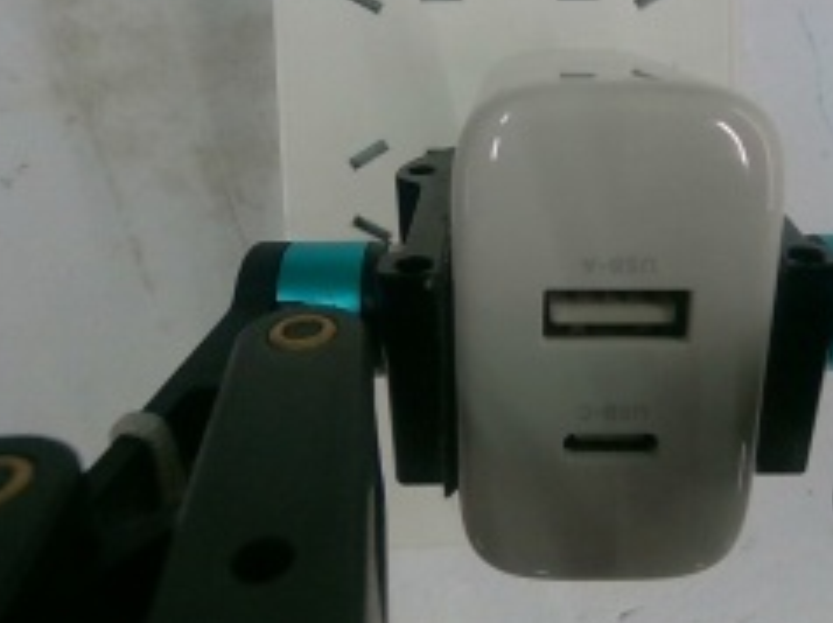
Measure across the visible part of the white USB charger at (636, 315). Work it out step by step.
Physical size ~ 3.4 cm
Edges: (456, 315), (768, 315)
Apparent size = 768 - 456 = 312 px
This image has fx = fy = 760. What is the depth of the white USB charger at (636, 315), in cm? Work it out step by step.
Depth = focal length * physical size / apparent size = 760 * 3.4 / 312 = 8.3 cm
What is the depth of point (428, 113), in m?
0.14
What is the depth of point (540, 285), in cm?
8.2
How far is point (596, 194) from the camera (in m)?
0.08
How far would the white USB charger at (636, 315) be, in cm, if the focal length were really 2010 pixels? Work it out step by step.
Depth = focal length * physical size / apparent size = 2010 * 3.4 / 312 = 21.9 cm
